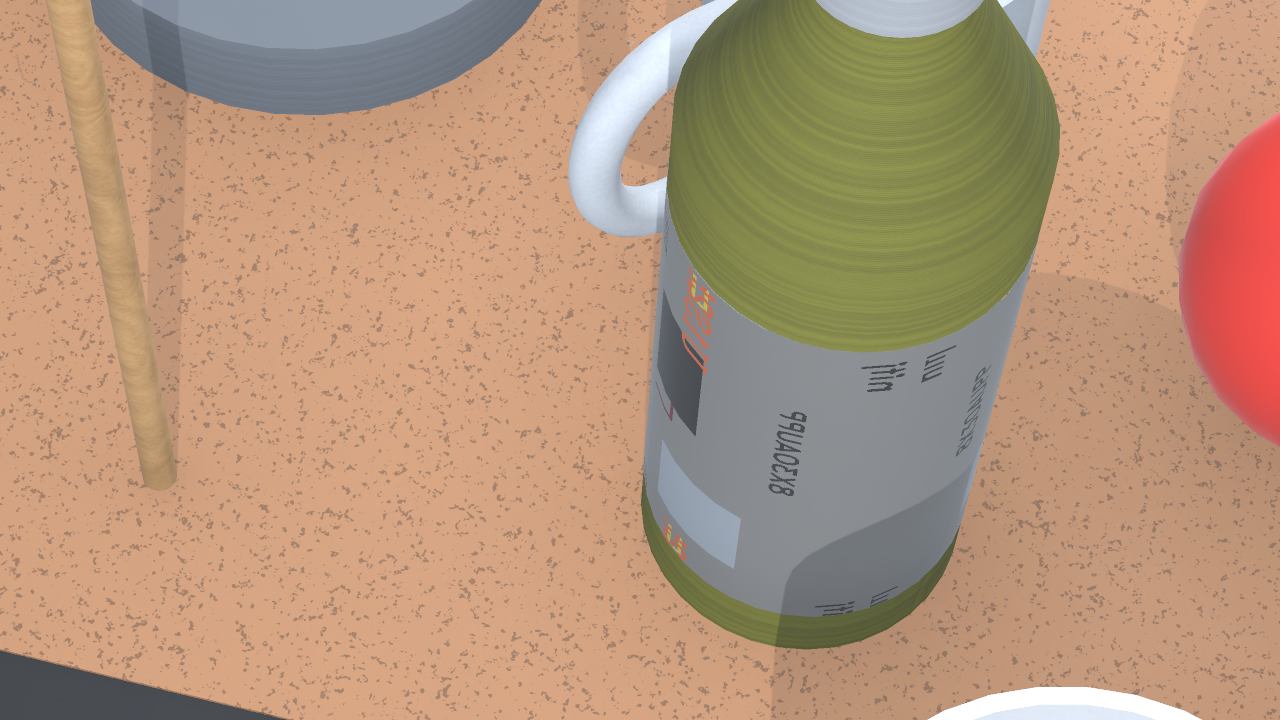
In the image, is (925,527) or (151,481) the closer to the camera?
(925,527)

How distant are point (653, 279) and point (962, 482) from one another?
0.321 feet

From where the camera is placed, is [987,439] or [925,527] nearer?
[925,527]

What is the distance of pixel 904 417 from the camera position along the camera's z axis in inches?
21.98

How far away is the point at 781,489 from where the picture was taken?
58.1 centimetres

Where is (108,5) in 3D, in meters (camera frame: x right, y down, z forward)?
(-0.109, -0.073, 0.685)

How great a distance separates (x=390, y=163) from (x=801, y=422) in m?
0.158

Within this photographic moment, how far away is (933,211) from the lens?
0.512 meters

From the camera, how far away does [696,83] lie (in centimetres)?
52.8

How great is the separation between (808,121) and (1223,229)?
147mm

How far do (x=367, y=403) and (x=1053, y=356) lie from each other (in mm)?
137

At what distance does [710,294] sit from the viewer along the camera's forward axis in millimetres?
542

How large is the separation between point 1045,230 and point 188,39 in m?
0.179

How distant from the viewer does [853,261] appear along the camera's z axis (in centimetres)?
51.6

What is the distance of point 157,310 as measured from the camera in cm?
66.8

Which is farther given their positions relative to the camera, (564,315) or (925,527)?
(564,315)

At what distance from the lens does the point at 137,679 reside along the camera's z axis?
62.9cm

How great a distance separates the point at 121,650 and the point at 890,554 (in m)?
0.147

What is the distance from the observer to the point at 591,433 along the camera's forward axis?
65.8 cm

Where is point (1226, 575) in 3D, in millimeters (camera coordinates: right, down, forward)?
(114, 42, 648)

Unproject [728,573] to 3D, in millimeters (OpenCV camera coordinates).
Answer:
(16, 39, 617)
